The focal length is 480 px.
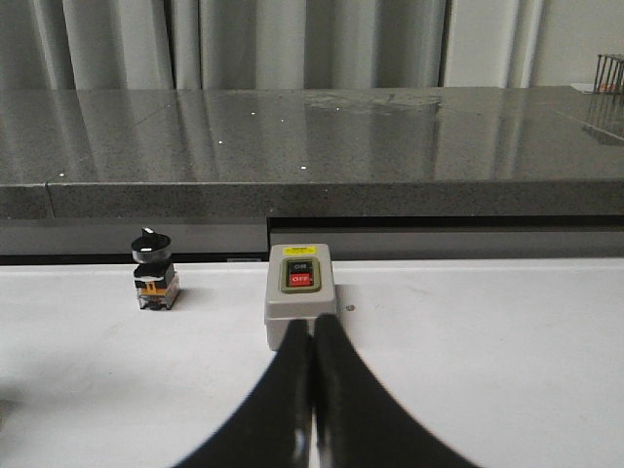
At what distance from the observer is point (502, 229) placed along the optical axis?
54.9cm

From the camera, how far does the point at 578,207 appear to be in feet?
1.72

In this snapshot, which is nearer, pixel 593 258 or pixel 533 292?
pixel 533 292

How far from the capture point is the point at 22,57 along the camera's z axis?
3.508 feet

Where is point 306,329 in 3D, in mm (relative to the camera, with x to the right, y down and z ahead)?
(-1, 23, 105)

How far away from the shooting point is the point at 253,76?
1.11 m

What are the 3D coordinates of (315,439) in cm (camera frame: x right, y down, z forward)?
(0.1, 4.2, 9.3)

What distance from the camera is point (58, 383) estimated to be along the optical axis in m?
0.37

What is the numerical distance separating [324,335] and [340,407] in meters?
0.03

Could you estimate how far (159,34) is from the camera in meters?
1.01

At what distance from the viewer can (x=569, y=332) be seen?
1.413 feet

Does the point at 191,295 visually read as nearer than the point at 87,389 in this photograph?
No

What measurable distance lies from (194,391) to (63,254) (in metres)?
0.27

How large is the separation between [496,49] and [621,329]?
0.79 meters

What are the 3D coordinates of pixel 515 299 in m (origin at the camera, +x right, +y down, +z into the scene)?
(0.205, 0.077, 0.481)

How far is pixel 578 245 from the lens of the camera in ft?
1.82

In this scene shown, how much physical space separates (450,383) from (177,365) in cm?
21.7

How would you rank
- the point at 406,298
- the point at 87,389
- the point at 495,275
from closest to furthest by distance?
1. the point at 87,389
2. the point at 406,298
3. the point at 495,275

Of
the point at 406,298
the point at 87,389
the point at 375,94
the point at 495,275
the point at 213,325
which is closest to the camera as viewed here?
the point at 87,389

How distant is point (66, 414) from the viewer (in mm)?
344

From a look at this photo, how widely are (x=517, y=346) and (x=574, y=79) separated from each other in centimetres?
89.8

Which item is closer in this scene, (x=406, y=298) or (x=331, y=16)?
(x=406, y=298)

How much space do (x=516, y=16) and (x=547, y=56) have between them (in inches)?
4.64
